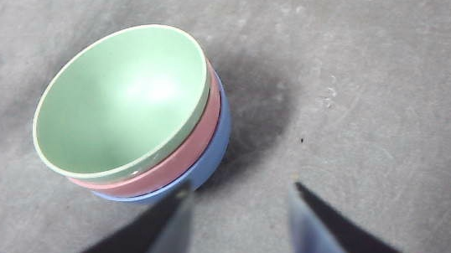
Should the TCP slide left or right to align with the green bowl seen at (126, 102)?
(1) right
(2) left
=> 2
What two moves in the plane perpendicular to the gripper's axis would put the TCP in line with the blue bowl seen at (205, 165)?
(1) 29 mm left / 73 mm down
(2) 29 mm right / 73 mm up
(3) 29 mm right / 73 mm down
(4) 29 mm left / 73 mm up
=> 1
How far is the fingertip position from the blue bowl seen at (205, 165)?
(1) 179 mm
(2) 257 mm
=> 1
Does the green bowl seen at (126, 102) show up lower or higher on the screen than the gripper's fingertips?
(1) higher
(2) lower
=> 1
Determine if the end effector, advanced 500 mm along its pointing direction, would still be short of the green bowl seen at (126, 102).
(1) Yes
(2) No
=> 2
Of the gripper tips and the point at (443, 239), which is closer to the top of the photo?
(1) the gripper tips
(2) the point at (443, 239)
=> 1
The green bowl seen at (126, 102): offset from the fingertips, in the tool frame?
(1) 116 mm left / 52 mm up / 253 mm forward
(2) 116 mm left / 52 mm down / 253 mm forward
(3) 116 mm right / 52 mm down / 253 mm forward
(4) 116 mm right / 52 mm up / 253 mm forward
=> 2
